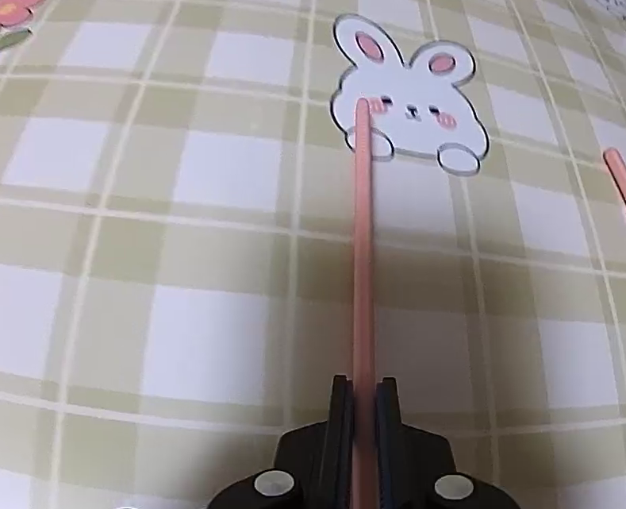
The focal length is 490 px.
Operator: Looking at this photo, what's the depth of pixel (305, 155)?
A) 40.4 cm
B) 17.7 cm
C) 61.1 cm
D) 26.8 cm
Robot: B
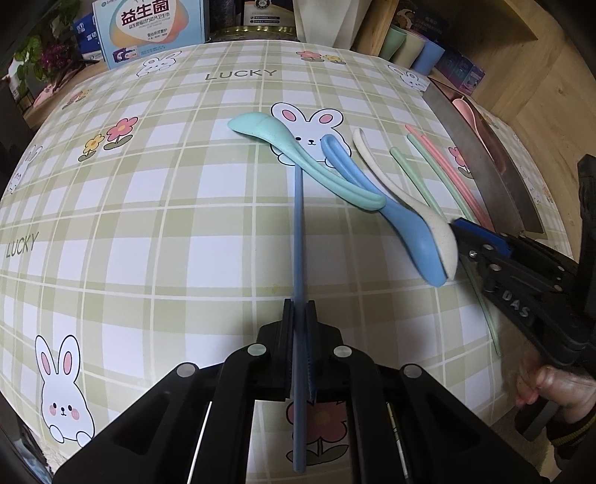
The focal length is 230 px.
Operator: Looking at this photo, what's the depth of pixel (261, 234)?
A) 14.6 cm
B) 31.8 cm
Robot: A
